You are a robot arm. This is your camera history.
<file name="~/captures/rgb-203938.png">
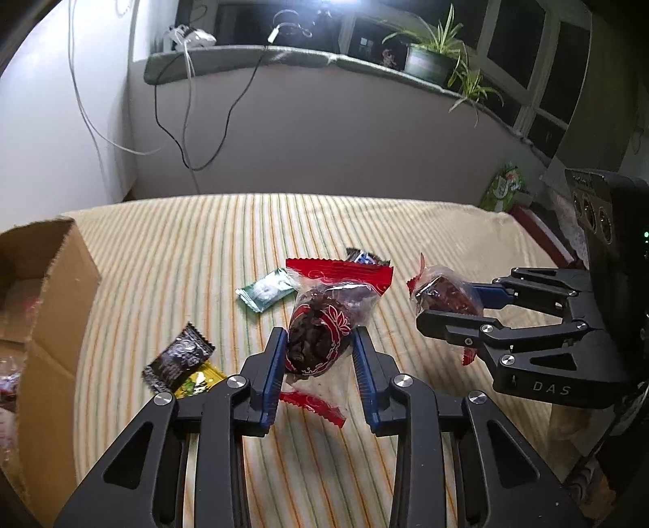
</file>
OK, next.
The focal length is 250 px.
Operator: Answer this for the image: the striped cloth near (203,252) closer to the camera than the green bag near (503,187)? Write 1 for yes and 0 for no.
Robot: 1
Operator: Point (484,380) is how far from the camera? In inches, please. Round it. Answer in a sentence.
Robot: The depth at point (484,380) is 6 in.
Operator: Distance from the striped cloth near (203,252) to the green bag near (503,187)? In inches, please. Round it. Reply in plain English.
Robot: Straight-line distance, the green bag near (503,187) to the striped cloth near (203,252): 39 in.
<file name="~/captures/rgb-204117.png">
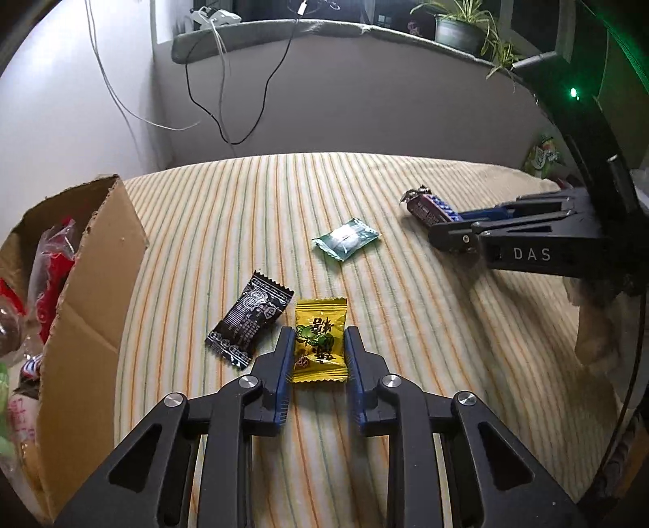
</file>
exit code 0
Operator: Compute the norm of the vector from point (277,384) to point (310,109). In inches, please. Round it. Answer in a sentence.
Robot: The actual distance between point (277,384) and point (310,109) is close to 23 in.
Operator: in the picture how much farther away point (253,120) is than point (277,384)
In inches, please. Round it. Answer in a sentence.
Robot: The distance from the camera to point (253,120) minus the distance to point (277,384) comes out to 16 in.
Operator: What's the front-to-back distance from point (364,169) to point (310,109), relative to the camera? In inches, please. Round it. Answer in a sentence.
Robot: The camera's distance to point (310,109) is greater than its distance to point (364,169) by 10 in.
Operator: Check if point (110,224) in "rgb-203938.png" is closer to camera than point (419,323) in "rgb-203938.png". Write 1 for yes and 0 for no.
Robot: 0
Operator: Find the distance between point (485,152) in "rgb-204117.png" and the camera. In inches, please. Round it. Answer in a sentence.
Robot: Along the camera's viewing axis, point (485,152) in "rgb-204117.png" is 25 in out.
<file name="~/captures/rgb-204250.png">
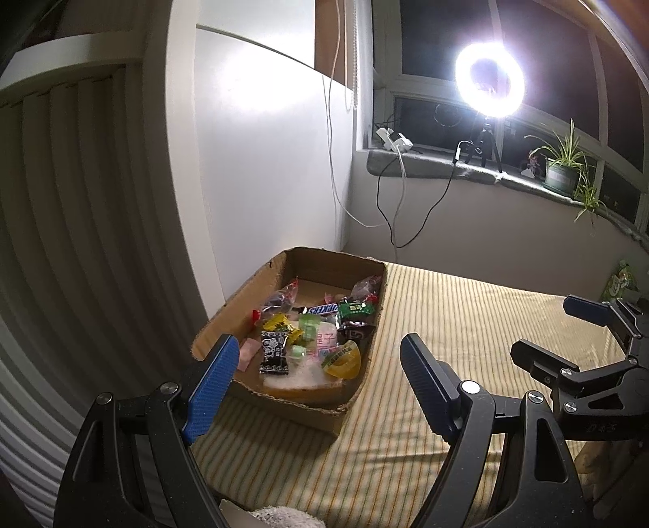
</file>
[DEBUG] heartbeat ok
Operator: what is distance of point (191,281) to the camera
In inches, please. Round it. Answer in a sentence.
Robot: In this image, the depth of point (191,281) is roughly 9 in.
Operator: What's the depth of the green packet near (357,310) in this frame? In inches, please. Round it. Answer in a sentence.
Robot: The green packet near (357,310) is at a depth of 12 in.
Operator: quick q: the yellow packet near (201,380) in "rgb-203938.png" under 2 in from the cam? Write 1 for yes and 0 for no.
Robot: 0
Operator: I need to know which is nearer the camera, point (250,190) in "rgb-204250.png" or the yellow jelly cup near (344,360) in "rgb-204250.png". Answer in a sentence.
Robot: Point (250,190) in "rgb-204250.png" and the yellow jelly cup near (344,360) in "rgb-204250.png" differ in depth, and the closer of them is the yellow jelly cup near (344,360) in "rgb-204250.png".
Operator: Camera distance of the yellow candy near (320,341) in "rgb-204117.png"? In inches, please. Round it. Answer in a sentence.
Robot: Measured from the camera, the yellow candy near (320,341) in "rgb-204117.png" is 4 in away.
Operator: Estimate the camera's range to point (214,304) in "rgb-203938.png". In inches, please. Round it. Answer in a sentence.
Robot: The distance from the camera to point (214,304) in "rgb-203938.png" is 7 in.
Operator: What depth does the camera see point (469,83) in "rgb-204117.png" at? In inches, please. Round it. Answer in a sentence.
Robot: Point (469,83) in "rgb-204117.png" sits 17 in from the camera.
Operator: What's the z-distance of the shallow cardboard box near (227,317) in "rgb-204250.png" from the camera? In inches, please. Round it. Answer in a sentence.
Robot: Relative to the camera, the shallow cardboard box near (227,317) in "rgb-204250.png" sits at a depth of 11 in.
